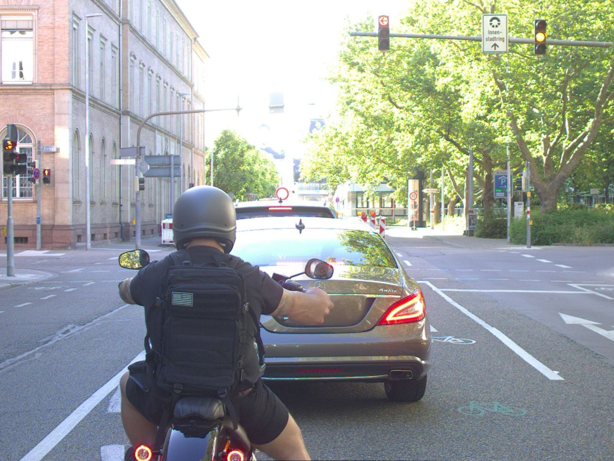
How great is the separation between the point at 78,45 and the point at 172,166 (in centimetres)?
1696

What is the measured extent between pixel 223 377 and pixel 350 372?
4.19 m

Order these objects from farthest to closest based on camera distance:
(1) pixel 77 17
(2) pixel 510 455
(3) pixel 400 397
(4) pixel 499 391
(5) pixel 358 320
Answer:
(1) pixel 77 17, (4) pixel 499 391, (3) pixel 400 397, (5) pixel 358 320, (2) pixel 510 455

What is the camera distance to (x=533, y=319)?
18.5 meters

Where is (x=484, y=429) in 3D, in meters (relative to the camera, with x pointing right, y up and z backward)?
(1.24, -1.38, -9.20)

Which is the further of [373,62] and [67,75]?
[373,62]

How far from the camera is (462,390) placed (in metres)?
11.1

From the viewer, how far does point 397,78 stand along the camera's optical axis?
75.1 meters

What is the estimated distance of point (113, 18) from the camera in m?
55.4

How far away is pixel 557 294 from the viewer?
23794 mm

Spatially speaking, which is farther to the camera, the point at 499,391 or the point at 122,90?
the point at 122,90

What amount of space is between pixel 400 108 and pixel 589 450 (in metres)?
69.1

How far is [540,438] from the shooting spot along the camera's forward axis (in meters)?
8.78

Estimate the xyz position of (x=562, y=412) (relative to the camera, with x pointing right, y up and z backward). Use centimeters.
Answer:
(193, -137, -991)

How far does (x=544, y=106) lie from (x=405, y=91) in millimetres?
19600

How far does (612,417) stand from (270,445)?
16.7 ft

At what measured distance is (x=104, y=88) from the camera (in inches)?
2125

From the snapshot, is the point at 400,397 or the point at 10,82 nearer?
the point at 400,397

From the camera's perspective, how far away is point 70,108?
159 ft

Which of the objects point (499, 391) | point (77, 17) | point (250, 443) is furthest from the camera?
point (77, 17)

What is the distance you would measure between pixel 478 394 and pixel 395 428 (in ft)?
6.39

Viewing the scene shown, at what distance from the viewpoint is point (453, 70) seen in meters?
60.3

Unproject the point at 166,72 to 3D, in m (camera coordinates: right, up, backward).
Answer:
(-7.56, 8.50, -71.12)
